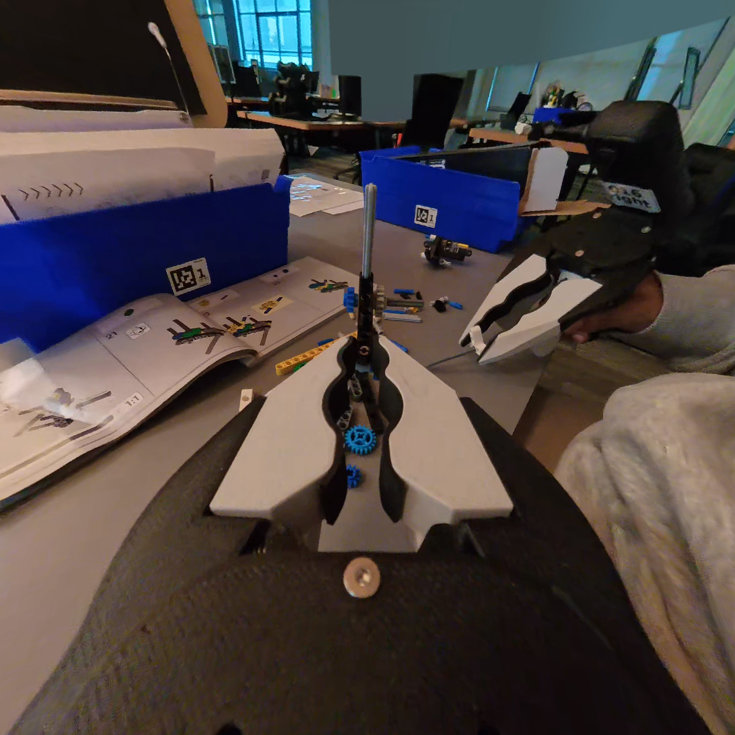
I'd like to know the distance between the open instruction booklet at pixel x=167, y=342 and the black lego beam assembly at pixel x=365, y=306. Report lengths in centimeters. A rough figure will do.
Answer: 18 centimeters.
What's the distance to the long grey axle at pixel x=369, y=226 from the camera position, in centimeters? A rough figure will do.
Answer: 14 centimeters.
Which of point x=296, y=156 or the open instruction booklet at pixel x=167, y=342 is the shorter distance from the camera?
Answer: The open instruction booklet at pixel x=167, y=342.
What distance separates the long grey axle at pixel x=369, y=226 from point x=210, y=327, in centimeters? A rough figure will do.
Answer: 19 centimeters.
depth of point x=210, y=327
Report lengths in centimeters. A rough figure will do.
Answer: 27 centimeters.
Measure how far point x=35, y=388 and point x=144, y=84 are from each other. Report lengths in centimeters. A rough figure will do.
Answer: 38 centimeters.
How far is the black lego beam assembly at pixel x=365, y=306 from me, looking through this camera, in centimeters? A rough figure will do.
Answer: 16 centimeters.
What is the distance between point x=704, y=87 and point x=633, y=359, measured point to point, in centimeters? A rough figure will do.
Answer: 480 centimeters.
